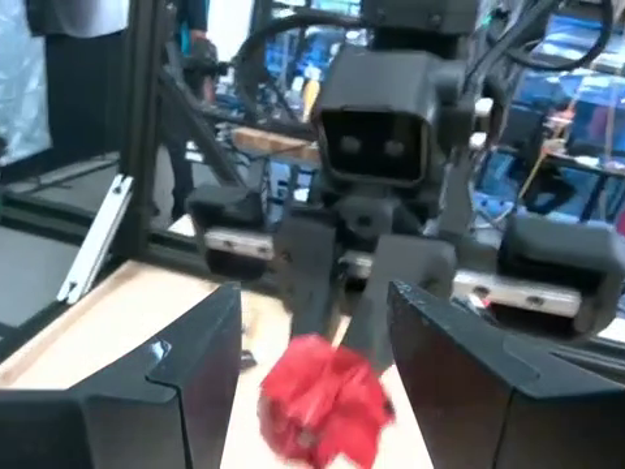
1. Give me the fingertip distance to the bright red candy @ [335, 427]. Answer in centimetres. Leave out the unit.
3.9
